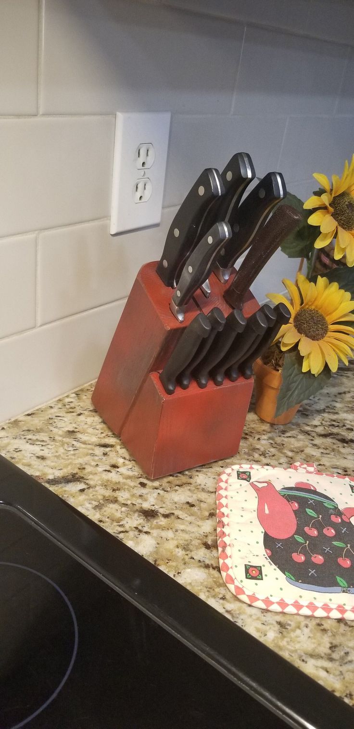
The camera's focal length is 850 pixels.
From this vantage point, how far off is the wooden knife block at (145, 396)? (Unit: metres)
0.797 m.
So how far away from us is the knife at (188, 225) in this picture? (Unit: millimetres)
Somewhere near 738 mm.
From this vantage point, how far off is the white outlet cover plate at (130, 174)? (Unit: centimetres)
85.5 cm from the camera.
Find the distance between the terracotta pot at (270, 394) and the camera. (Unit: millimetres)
The terracotta pot at (270, 394) sits about 916 mm away.
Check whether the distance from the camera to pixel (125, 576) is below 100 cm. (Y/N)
Y
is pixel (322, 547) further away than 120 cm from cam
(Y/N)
N
